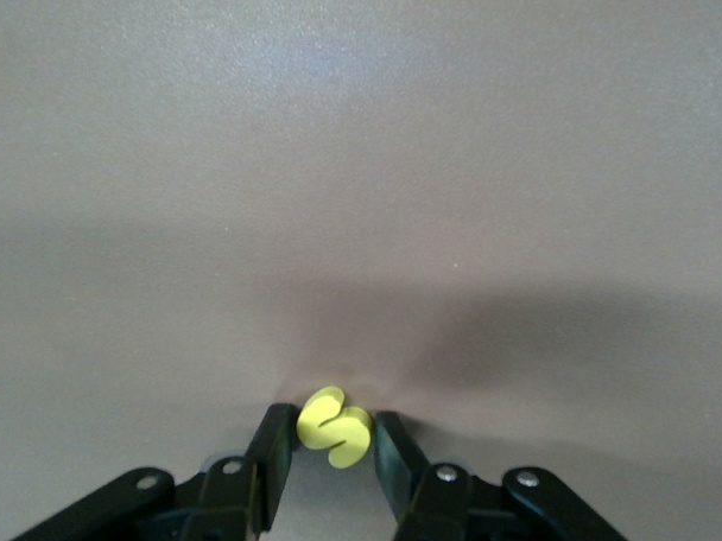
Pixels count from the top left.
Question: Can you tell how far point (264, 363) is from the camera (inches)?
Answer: Approx. 6.1 in

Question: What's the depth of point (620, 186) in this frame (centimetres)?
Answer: Approx. 13.1 cm

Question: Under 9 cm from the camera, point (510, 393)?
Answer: No

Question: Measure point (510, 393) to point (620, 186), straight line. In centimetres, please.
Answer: Approx. 7.1 cm

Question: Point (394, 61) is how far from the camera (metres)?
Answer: Approx. 0.132 m

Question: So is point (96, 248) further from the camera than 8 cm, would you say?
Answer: Yes

